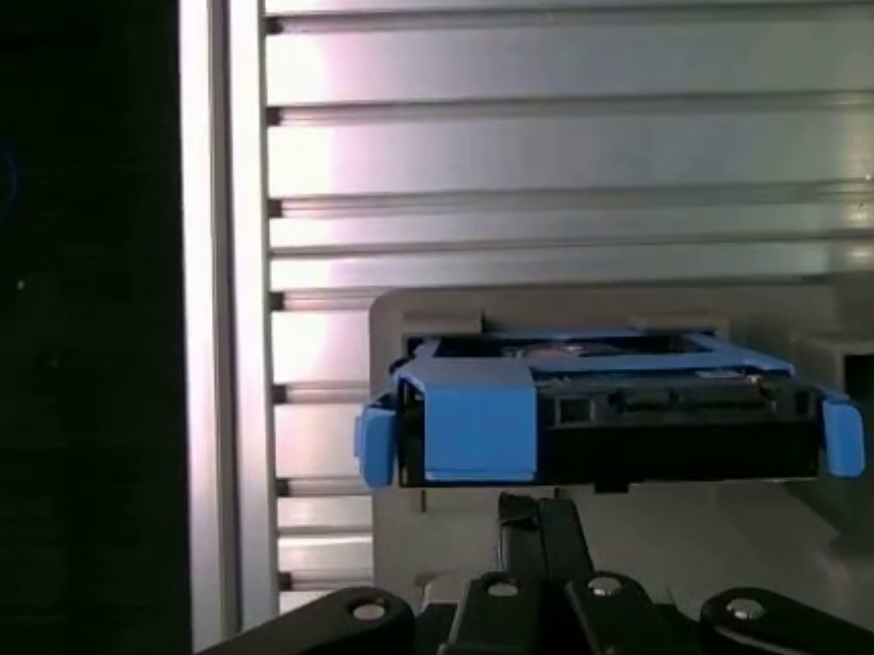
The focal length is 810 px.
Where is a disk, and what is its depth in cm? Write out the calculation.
Position in the image: (601, 409)
Endpoints: (362, 410), (856, 410)
Apparent size = 856 - 362 = 494 px
True size ≈ 11.3 cm
Distance from the camera = focal length · true size / apparent size = 810 · 11.3 / 494 = 18.5 cm
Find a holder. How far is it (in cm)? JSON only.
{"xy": [644, 560], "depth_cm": 31.9}
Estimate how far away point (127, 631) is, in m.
1.124
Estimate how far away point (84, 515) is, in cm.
112.9
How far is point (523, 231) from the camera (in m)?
0.347
